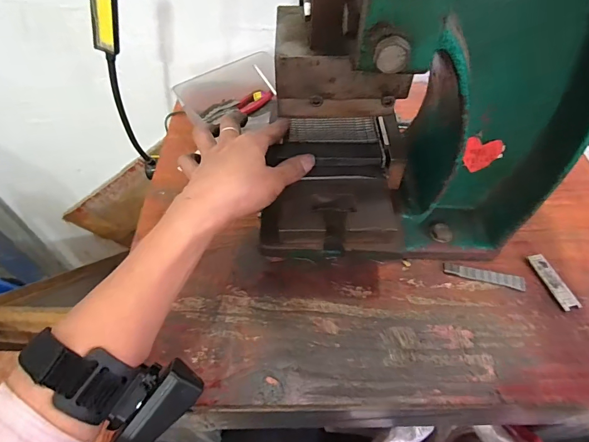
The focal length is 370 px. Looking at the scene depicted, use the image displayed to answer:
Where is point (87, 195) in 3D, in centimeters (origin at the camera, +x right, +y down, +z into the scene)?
(-49.0, -6.0, 87.3)

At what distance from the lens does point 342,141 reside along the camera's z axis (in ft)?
1.137

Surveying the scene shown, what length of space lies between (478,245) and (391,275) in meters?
0.101

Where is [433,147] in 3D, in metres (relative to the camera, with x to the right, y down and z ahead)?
(0.138, -0.073, 0.367)

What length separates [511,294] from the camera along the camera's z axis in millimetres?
391

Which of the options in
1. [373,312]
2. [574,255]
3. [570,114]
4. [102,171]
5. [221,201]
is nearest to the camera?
[221,201]

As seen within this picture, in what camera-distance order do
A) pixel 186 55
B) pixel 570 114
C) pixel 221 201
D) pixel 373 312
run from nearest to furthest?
pixel 221 201
pixel 570 114
pixel 373 312
pixel 186 55

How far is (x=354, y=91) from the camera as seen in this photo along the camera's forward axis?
0.286 metres

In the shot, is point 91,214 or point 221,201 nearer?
point 221,201

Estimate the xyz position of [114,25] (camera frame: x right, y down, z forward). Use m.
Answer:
(-0.171, -0.186, 0.352)

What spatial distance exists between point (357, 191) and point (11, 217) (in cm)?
95.7

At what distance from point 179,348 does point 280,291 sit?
0.114 meters

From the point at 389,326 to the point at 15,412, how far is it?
0.300 meters

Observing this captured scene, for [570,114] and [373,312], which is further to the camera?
[373,312]

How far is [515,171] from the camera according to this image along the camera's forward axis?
0.377m

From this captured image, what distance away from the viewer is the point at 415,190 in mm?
372

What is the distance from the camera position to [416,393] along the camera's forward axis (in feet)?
1.088

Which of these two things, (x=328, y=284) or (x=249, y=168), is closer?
(x=249, y=168)

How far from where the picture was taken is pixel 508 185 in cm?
38.6

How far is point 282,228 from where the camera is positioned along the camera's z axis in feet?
1.057

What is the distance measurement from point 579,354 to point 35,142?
931mm

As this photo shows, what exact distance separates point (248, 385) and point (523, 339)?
0.882ft

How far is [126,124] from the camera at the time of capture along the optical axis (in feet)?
1.488
